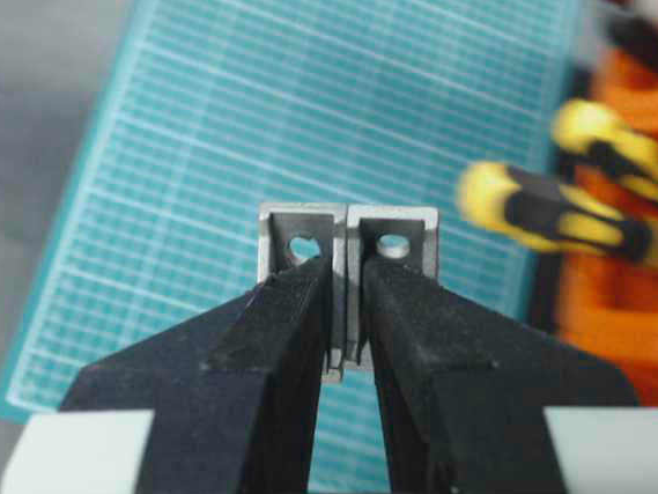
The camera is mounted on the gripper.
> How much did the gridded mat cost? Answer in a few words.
Can't tell from the photo.
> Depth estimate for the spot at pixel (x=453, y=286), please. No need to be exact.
It's about 19 inches away.
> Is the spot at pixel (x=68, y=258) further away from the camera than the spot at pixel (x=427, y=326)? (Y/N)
Y
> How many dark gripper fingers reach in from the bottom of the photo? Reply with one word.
Two
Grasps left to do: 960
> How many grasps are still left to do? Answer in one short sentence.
There are 960 grasps left to do.
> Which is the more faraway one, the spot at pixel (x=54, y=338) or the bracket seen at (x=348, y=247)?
The farther one is the spot at pixel (x=54, y=338).
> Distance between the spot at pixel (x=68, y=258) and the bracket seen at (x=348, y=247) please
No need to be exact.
Looks like 13 inches.
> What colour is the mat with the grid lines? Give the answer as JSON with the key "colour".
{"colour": "teal"}
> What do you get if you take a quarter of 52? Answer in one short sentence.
A quarter of 52 is 13.
